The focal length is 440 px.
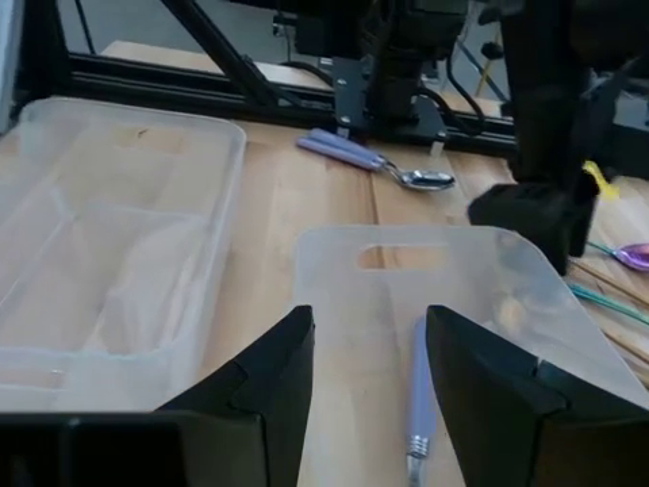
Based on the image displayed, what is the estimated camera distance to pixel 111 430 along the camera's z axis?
0.034 m

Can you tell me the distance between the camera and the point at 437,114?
1.743ft

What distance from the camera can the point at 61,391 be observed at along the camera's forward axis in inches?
9.19

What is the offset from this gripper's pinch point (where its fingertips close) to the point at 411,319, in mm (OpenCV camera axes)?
(49, 35, 202)

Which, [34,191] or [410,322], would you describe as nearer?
[410,322]

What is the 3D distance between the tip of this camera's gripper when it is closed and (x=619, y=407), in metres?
0.057

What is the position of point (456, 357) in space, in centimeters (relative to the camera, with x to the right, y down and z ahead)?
(2.6, 2.3, 8.6)

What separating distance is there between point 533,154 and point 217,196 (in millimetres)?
255

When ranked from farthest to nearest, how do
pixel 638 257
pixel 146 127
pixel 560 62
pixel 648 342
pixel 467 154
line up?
pixel 467 154 → pixel 146 127 → pixel 638 257 → pixel 648 342 → pixel 560 62

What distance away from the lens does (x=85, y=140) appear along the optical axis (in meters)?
0.420

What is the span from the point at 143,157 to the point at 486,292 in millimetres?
327

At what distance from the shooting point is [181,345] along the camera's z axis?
0.870 feet

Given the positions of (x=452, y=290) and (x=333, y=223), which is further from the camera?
(x=333, y=223)

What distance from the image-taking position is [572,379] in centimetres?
6.8

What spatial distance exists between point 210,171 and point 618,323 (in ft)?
1.225

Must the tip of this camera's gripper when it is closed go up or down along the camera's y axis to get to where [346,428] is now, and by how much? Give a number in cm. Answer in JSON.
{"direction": "down", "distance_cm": 8.3}

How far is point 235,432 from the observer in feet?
0.144

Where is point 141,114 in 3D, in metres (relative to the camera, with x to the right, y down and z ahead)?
(-0.197, -0.139, 0.475)

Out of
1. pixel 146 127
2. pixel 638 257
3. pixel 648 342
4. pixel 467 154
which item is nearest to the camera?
pixel 648 342

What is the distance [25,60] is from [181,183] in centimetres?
22.2

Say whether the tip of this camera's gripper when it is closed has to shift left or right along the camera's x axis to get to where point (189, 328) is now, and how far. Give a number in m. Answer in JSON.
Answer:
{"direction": "left", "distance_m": 0.098}

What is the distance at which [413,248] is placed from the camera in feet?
1.220

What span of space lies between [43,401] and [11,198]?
190mm

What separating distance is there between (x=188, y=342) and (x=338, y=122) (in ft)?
1.003

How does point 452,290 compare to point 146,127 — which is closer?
point 452,290

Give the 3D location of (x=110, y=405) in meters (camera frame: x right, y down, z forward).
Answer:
(-0.112, 0.085, 0.231)

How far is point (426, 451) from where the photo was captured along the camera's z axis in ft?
0.768
